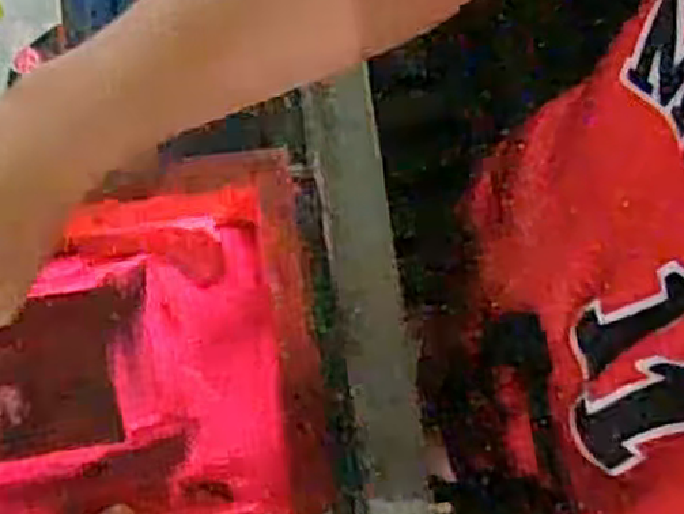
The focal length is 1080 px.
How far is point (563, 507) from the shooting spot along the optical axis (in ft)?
1.930

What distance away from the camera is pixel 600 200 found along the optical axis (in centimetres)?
46.5

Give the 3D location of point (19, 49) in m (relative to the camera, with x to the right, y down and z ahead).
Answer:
(-0.183, -0.118, 0.604)

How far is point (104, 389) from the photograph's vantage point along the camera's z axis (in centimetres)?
56.6

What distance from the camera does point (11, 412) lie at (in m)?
0.559

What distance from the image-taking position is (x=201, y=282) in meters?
0.575

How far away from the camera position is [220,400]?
1.866 feet

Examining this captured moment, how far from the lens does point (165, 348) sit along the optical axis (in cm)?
57.0

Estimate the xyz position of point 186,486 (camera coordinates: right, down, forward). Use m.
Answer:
(-0.080, 0.118, 0.554)

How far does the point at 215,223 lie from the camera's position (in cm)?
57.7

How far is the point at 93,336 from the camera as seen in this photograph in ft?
1.871
